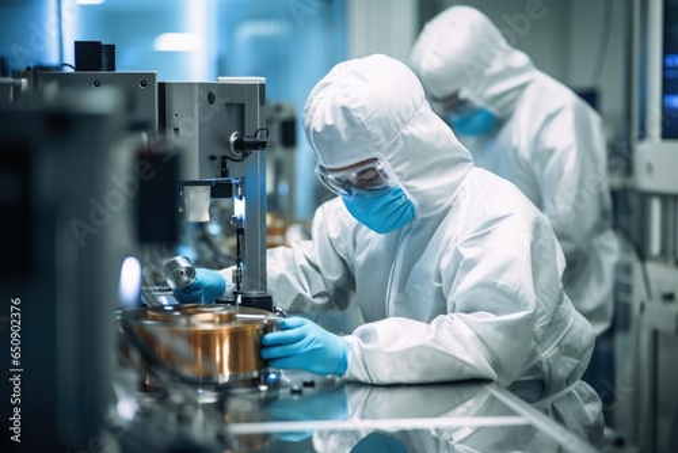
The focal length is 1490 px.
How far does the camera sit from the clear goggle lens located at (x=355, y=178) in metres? 3.12 m
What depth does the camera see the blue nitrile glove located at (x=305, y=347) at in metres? 2.83 m
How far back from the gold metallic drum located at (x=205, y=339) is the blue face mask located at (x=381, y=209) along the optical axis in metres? 0.44 m
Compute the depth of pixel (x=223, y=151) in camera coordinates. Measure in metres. 3.02 m
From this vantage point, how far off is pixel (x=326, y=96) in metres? 3.10 m
